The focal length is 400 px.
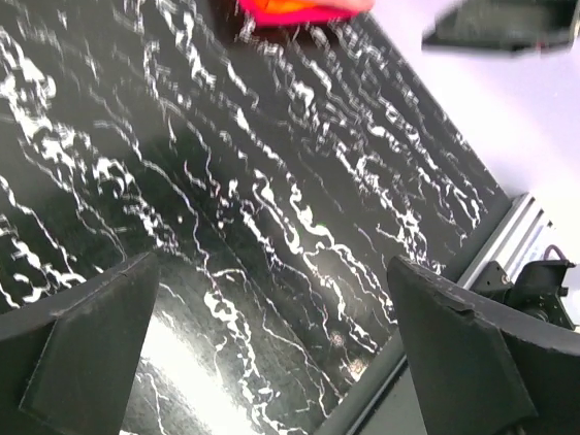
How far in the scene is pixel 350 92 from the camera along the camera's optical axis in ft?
2.169

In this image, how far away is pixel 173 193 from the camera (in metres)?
0.469

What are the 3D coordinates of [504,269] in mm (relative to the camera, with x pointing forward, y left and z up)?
(697, -367, -89)

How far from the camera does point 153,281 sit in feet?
0.475

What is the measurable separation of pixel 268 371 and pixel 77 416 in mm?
388

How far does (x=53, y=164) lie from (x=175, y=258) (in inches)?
6.43

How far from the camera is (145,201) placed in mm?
450

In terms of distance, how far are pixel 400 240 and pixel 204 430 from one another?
0.373 m

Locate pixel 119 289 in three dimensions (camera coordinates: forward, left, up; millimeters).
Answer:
(113, 49, -20)

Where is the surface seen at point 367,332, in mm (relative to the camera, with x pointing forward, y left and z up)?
(533, -102, -151)

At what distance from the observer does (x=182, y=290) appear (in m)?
0.439

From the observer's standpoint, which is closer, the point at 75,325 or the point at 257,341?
the point at 75,325

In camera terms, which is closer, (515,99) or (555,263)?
(555,263)

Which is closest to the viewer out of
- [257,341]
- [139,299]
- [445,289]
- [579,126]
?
[445,289]

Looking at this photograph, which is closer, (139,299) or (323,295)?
(139,299)

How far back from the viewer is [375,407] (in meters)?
0.503

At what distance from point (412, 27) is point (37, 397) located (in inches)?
33.27

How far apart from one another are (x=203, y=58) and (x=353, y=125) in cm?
24.9

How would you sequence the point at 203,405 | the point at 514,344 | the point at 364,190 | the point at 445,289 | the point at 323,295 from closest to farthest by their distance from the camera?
the point at 514,344 < the point at 445,289 < the point at 203,405 < the point at 323,295 < the point at 364,190

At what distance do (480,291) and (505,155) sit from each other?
0.996ft

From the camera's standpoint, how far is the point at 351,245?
22.23 inches

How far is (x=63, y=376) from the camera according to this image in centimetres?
8.4

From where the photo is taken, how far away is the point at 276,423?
0.442 m
